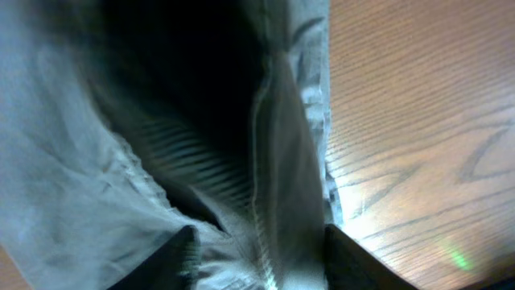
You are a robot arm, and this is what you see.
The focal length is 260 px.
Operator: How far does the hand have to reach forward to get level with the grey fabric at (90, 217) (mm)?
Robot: Still 83 millimeters.
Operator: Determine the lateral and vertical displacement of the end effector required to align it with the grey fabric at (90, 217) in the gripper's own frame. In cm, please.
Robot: The alignment correction needed for the grey fabric at (90, 217) in the gripper's frame is 13 centimeters left and 7 centimeters down.
